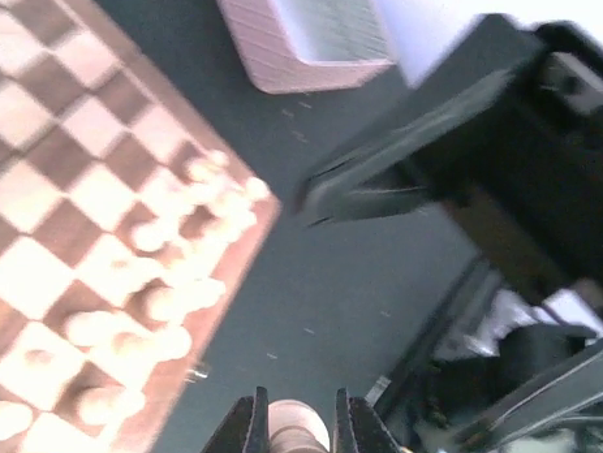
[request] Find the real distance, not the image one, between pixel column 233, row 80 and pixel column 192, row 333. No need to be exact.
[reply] 22 cm
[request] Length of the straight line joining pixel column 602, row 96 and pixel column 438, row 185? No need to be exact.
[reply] 5 cm
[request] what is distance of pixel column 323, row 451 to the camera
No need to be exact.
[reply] 9 cm
